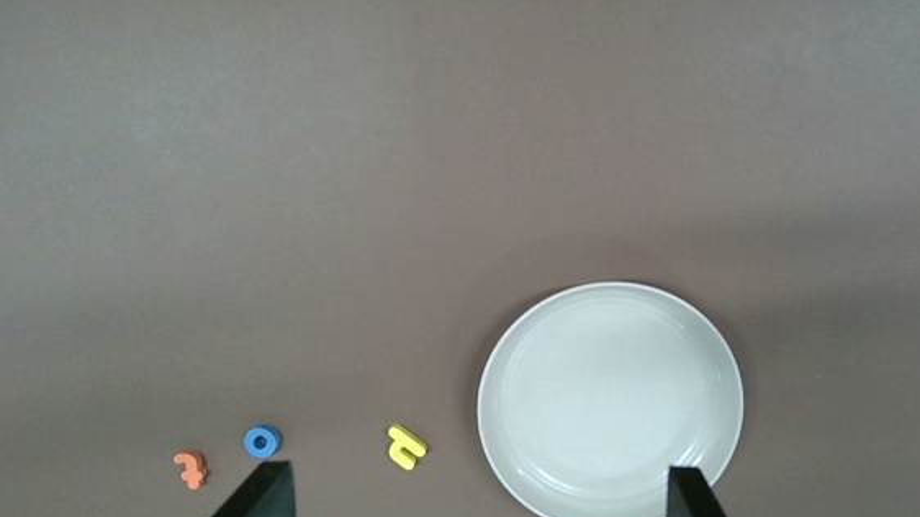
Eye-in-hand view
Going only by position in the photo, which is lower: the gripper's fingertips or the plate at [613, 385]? the gripper's fingertips
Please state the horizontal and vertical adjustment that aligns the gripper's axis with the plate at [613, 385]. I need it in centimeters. right 7.9 cm and down 8.2 cm
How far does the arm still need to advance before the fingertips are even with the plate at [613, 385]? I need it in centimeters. approximately 31.6 cm
